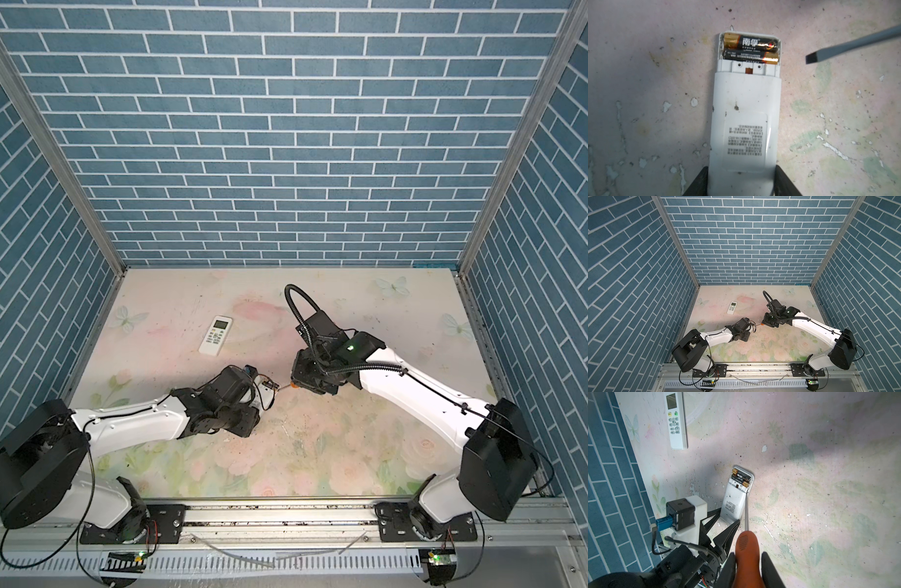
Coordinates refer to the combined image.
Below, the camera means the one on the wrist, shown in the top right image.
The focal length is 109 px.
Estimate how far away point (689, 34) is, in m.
0.096
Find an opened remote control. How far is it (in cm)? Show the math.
Position in the image: (745, 102)
Endpoints: (712, 112), (779, 117)
Size in the image = sqrt((779 - 712)^2 + (117 - 112)^2) = 67 px
Physical size: about 5.2 cm
Distance = focal length * physical size / size in the image = 109 * 5.2 / 67 = 8.5 cm
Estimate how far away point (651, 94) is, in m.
0.093
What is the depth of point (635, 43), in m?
0.092
